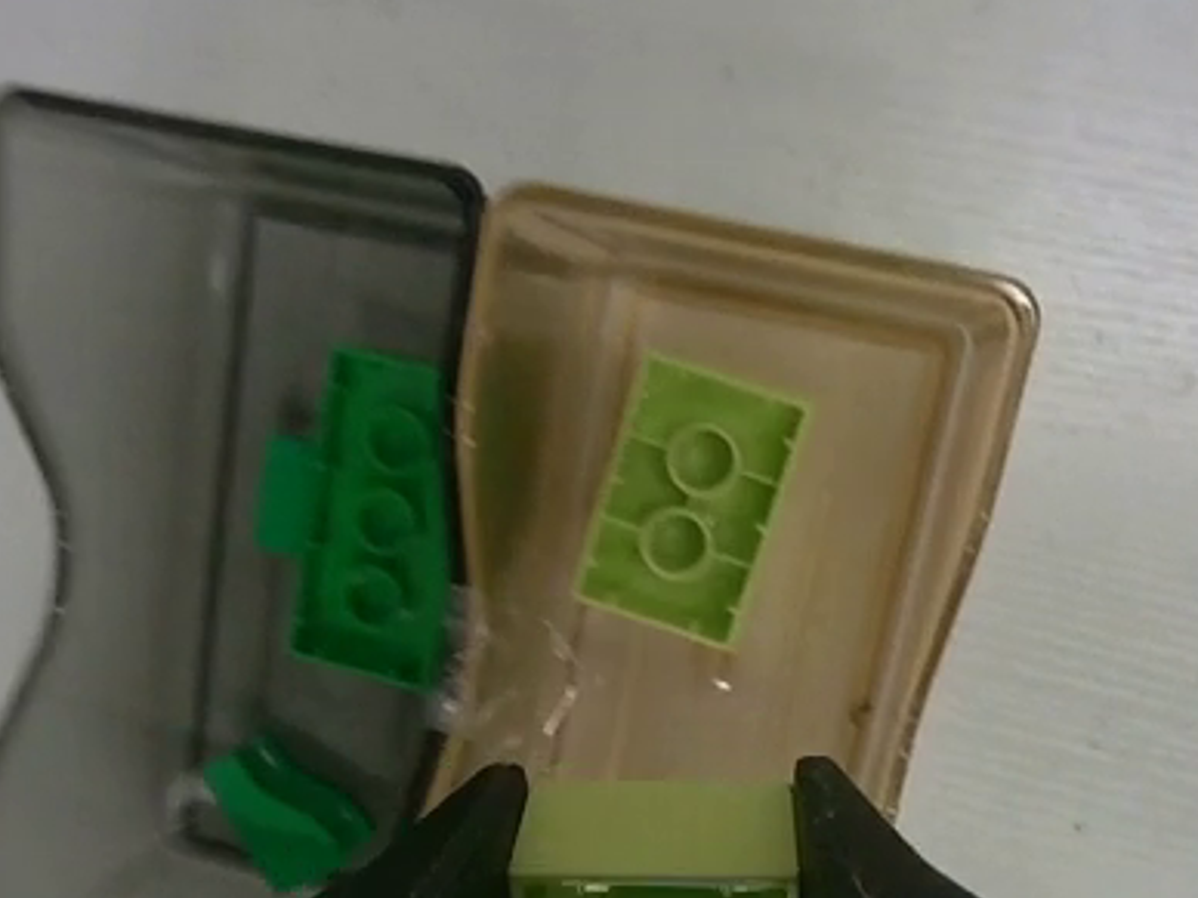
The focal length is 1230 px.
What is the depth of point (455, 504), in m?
0.20
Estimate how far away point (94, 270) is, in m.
0.21
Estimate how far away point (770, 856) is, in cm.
12.9
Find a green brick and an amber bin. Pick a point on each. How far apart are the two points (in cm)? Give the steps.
Green brick: pixel (708, 442), depth ≈ 22.0 cm
Amber bin: pixel (906, 350), depth ≈ 23.3 cm
Offset across the image ≈ 4.2 cm
Depth offset = 23.3 - 22.0 = 1.3 cm
Distance = √(offset across the image² + depth offset²) = √(4.2² + 1.3²) = 4.4 cm
